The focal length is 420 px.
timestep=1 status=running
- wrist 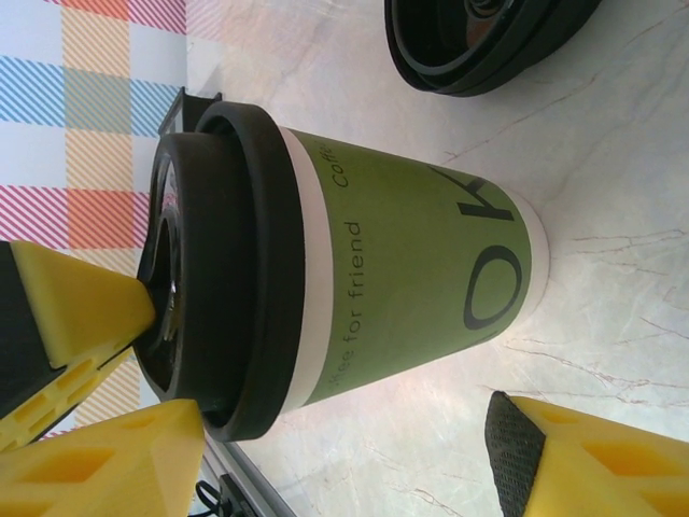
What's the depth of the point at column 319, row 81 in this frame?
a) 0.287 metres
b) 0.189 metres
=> a)
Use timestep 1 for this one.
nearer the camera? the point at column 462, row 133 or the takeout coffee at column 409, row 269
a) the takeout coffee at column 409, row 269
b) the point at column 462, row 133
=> a)
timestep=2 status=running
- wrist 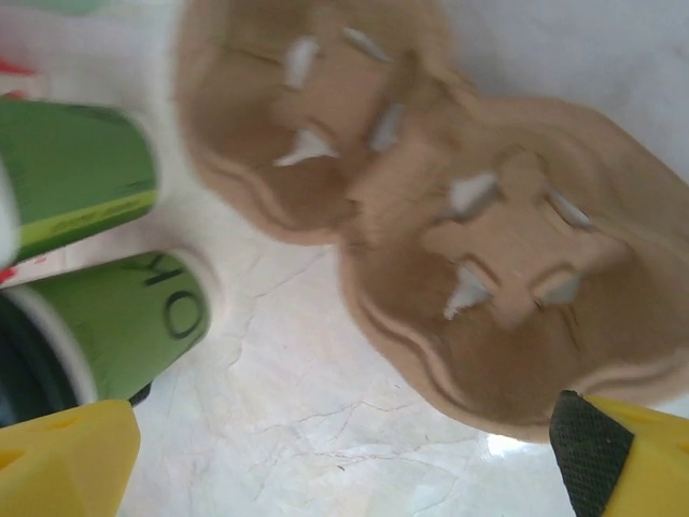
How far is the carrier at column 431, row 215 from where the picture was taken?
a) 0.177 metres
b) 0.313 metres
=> a)
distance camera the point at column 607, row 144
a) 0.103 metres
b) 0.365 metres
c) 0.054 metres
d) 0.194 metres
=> a)
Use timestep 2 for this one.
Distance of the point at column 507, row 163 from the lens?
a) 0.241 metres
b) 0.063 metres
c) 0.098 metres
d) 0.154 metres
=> d)
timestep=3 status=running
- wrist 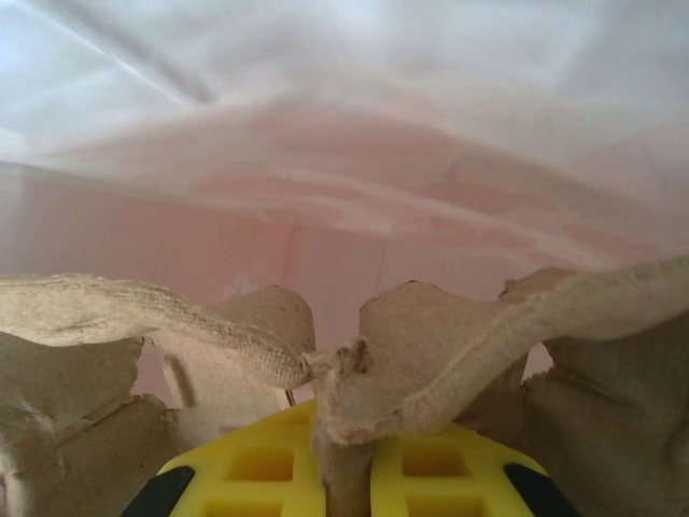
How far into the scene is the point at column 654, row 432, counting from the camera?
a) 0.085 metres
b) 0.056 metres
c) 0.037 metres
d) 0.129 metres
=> a)
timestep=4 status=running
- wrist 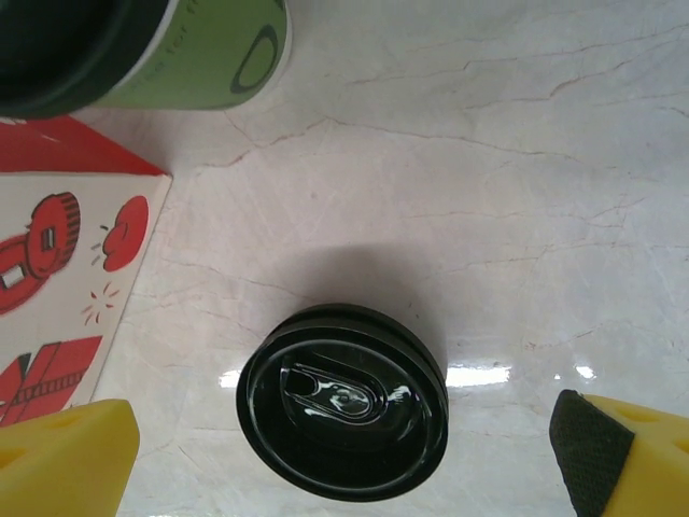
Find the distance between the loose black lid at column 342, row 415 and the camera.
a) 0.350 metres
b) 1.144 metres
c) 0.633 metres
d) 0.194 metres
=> d)
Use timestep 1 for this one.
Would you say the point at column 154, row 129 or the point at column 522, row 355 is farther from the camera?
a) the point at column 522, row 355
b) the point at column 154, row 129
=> b)
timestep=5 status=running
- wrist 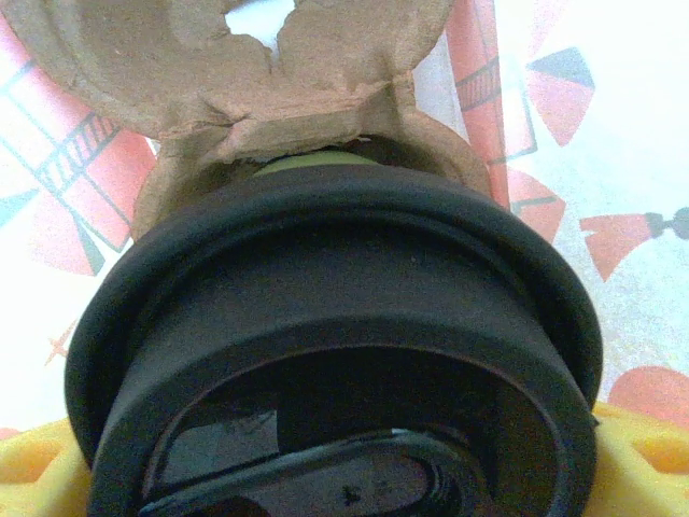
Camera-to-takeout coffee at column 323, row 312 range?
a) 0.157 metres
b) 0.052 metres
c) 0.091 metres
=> b)
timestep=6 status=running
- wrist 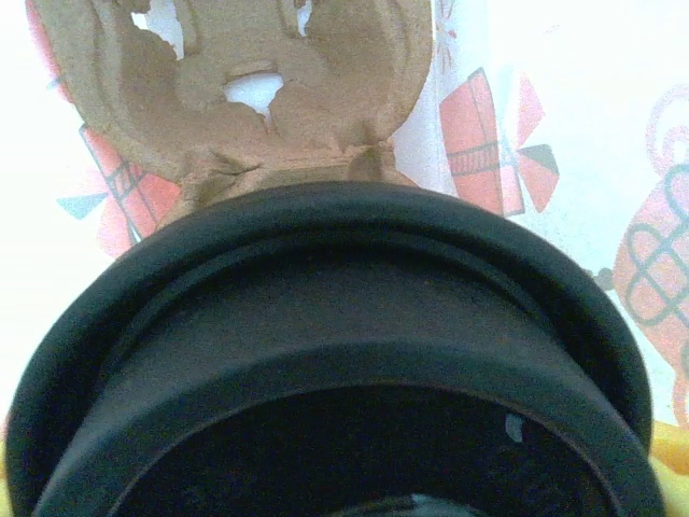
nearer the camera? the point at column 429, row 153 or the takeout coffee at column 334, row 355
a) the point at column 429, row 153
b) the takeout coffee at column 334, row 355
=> b)
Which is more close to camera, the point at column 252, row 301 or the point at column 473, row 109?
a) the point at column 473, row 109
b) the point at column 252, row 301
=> b)
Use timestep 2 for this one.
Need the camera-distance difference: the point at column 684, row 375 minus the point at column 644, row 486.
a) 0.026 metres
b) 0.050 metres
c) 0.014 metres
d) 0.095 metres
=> b)
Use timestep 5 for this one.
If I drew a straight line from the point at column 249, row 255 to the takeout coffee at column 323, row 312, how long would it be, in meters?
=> 0.018 metres.
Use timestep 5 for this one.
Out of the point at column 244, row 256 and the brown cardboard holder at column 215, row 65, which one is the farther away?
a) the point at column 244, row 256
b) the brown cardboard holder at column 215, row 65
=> b)
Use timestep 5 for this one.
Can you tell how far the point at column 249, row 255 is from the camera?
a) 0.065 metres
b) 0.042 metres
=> a)
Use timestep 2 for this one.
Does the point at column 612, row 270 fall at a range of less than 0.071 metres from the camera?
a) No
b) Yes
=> a)
